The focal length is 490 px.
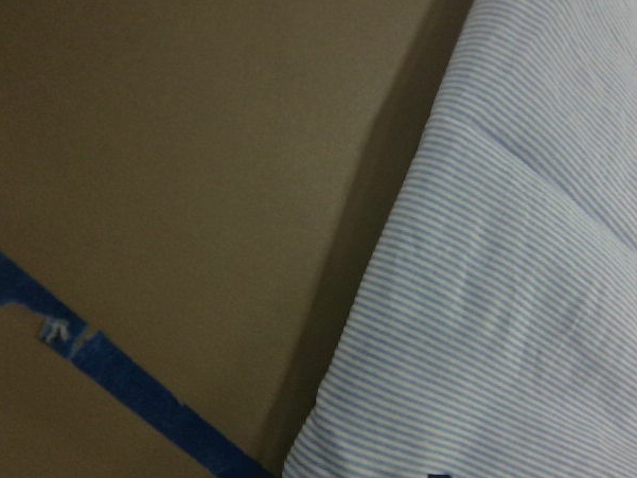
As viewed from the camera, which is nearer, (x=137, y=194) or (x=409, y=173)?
(x=137, y=194)

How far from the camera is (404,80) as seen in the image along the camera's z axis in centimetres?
17.5

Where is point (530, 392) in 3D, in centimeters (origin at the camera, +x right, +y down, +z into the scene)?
(7.7, 5.6, 17.8)

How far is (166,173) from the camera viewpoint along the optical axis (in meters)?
0.139

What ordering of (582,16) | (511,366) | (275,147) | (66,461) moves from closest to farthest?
(66,461), (275,147), (511,366), (582,16)

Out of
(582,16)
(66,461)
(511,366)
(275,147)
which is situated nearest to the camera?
(66,461)

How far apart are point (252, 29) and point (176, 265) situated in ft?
0.246

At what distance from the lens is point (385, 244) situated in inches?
6.17

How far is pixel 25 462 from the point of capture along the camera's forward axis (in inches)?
4.81

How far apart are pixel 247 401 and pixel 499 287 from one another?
3.64 inches

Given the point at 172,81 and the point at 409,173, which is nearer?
the point at 172,81

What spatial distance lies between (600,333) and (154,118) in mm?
180

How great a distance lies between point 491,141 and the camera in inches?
6.78

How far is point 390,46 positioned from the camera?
17.3 cm

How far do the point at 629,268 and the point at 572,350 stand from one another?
0.048 m

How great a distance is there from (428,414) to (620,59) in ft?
0.570

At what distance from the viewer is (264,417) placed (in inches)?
5.97

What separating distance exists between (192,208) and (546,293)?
129 millimetres

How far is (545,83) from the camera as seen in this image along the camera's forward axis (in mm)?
187

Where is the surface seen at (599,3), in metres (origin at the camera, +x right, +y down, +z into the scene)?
(0.118, -0.099, 0.206)

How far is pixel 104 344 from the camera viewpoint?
0.130 metres

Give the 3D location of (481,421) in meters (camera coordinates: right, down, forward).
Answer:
(0.055, 0.062, 0.167)

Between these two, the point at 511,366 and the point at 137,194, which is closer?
the point at 137,194
